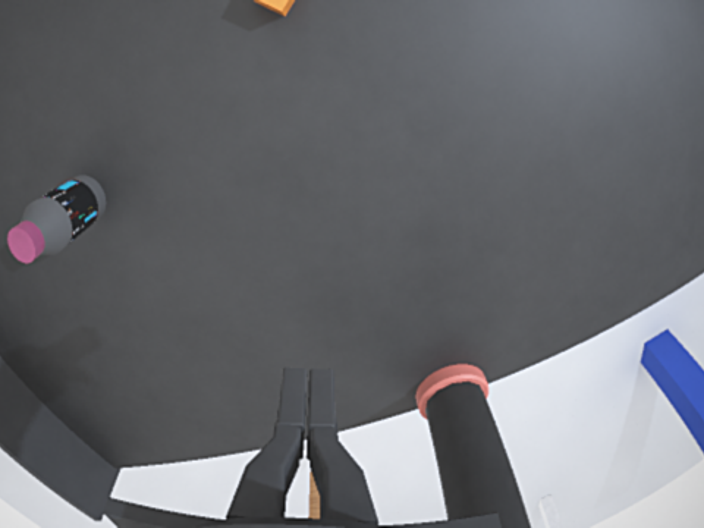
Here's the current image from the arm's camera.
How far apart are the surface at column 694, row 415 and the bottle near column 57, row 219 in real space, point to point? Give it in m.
1.880
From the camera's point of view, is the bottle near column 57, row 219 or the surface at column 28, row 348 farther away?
surface at column 28, row 348
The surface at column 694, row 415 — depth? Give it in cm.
98.5
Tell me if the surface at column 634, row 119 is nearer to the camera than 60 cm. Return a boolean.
True
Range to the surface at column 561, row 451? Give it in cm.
170.2
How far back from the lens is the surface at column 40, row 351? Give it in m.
0.379
